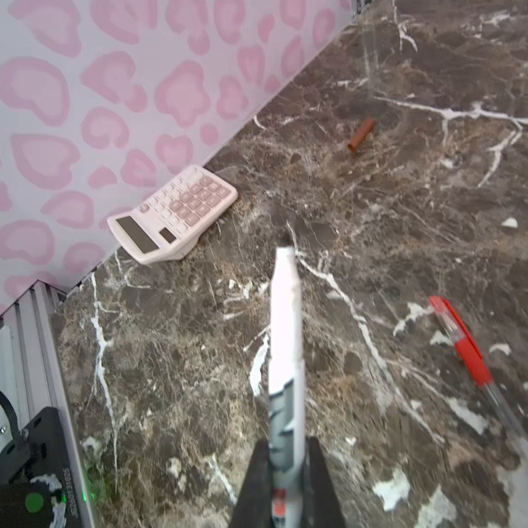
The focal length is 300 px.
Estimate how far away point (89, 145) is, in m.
0.422
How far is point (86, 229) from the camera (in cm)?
47.2
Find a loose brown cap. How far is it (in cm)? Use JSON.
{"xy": [361, 136], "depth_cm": 34.5}
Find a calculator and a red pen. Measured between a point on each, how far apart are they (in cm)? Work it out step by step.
Calculator: pixel (174, 214), depth ≈ 38.1 cm
Red pen: pixel (461, 340), depth ≈ 21.3 cm
Offset across the image ≈ 29.0 cm
Depth offset = 38.1 − 21.3 = 16.8 cm
Straight-line distance = √(offset across the image² + depth offset²) = √(29.0² + 16.8²) = 33.5 cm
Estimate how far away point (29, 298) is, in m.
0.453
